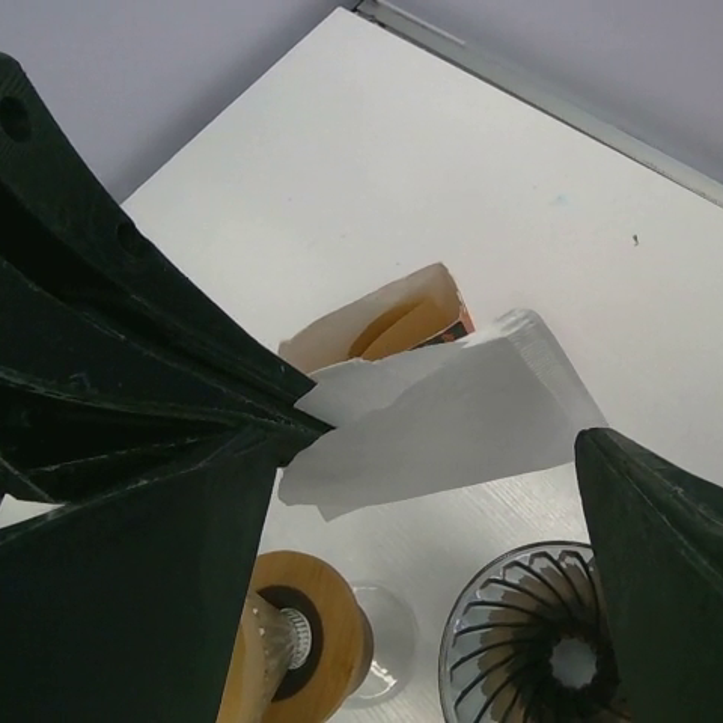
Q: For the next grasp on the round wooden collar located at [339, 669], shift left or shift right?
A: I'd say left.
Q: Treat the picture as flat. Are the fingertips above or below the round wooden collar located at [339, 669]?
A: In the picture, the fingertips are above the round wooden collar located at [339, 669].
